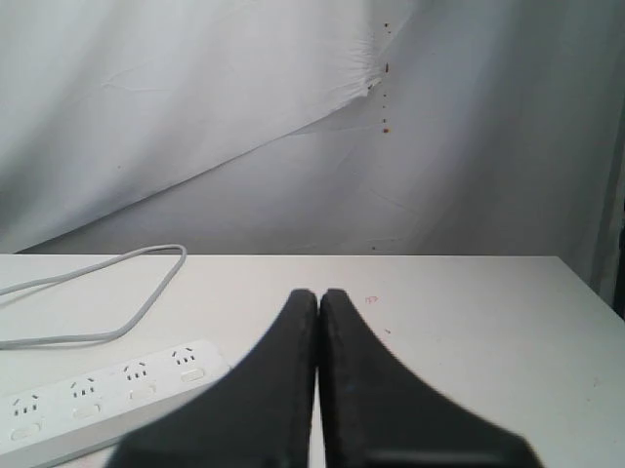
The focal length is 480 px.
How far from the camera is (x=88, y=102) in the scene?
0.688 meters

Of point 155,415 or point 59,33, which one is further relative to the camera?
point 59,33

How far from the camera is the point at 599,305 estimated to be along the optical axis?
546mm

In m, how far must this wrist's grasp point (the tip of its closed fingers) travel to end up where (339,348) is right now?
0.035

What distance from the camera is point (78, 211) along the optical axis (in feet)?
2.474

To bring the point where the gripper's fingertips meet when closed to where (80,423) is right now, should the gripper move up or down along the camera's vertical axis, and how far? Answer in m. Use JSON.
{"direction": "down", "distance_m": 0.127}

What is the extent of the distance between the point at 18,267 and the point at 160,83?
1.030ft

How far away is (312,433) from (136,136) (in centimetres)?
50.5

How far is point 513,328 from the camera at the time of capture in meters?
0.508

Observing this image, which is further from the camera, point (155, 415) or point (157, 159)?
point (157, 159)

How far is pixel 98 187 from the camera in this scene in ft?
2.425

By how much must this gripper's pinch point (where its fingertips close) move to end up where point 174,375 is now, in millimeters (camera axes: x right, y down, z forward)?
(-119, 107, 294)

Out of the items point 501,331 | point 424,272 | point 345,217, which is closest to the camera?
point 501,331

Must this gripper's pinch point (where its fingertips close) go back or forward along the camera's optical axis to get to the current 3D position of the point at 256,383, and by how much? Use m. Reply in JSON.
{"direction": "back", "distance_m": 0.047}

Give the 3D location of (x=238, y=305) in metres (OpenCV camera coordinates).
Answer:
(-0.084, 0.109, 0.557)

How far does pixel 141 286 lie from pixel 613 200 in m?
0.671

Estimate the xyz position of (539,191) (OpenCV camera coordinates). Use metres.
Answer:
(0.348, -0.031, 0.740)

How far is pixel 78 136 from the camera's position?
2.329 feet

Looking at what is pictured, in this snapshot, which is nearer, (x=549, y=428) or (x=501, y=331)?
(x=549, y=428)

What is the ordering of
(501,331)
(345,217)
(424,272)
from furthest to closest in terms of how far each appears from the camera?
(345,217) → (424,272) → (501,331)

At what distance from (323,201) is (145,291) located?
30.6cm

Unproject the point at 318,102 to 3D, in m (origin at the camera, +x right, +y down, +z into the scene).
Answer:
(0.011, -0.158, 0.699)

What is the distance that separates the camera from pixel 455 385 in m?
0.428

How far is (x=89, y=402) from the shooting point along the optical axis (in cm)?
38.7

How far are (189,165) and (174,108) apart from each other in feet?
0.289

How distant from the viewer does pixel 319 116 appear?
0.708m
